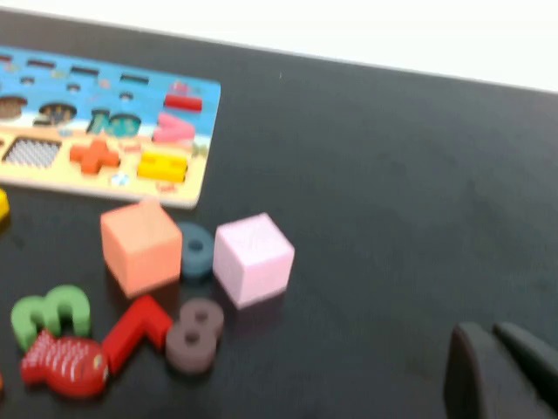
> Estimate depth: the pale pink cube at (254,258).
30.1 cm
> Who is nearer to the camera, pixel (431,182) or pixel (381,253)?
pixel (381,253)
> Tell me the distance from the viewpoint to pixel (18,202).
34.8 cm
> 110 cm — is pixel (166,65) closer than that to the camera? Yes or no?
yes
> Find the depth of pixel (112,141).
41.1 cm
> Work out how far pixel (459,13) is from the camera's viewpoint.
59.7 cm
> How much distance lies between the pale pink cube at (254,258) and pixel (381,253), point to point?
11.1 cm
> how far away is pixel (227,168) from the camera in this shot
41.7 cm
